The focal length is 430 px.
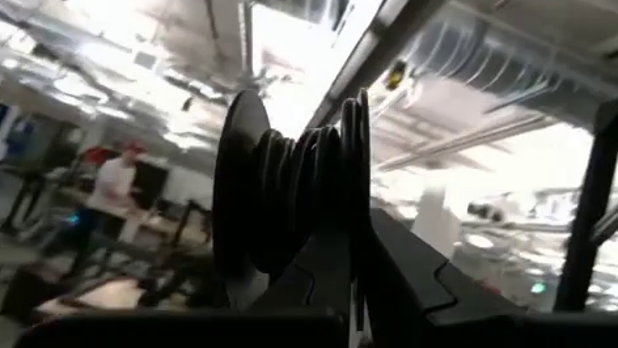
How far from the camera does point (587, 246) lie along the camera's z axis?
667 mm

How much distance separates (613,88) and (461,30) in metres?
1.132

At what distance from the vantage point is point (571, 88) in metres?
2.771

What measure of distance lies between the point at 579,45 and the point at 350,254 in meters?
3.390

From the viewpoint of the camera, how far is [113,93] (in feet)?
17.493

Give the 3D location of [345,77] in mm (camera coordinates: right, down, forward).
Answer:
(245, -652, 2845)

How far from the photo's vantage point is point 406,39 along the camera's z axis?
1.980m

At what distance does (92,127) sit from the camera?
5.218m

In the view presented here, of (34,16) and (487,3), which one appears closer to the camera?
(487,3)

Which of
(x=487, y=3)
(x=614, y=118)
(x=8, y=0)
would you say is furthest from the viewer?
(x=8, y=0)

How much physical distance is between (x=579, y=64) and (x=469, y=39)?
787 millimetres

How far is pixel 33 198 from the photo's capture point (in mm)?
4913

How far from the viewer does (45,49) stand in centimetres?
519.5

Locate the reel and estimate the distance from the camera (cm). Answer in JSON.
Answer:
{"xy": [288, 191], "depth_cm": 11.9}

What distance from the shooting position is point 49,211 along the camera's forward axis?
4902 mm

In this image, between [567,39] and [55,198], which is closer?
[567,39]

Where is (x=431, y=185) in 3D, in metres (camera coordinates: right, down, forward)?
(1.551, 0.139, 5.346)

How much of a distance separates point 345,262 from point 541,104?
330.9 centimetres
